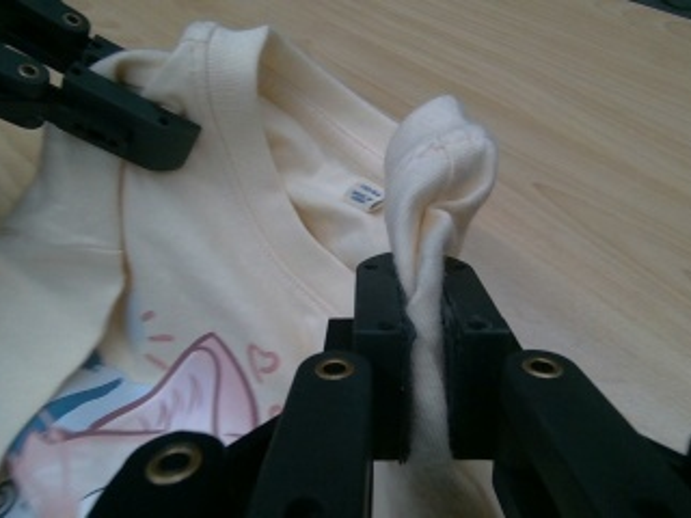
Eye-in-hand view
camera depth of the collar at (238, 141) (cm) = 16.2
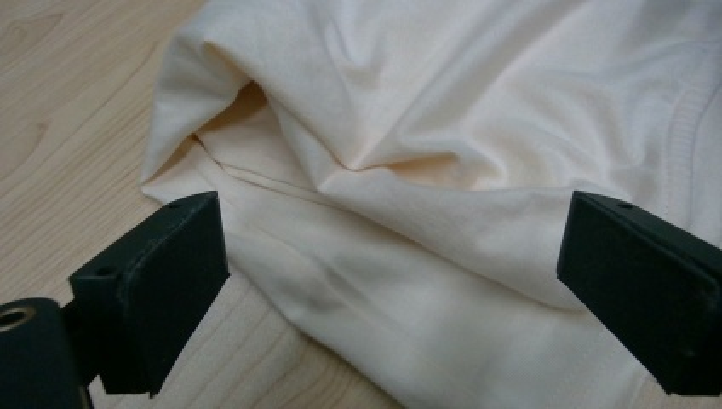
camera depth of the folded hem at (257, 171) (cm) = 15.0
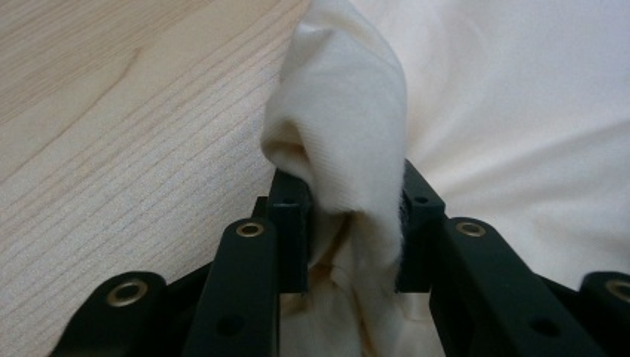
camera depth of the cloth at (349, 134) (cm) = 8.1
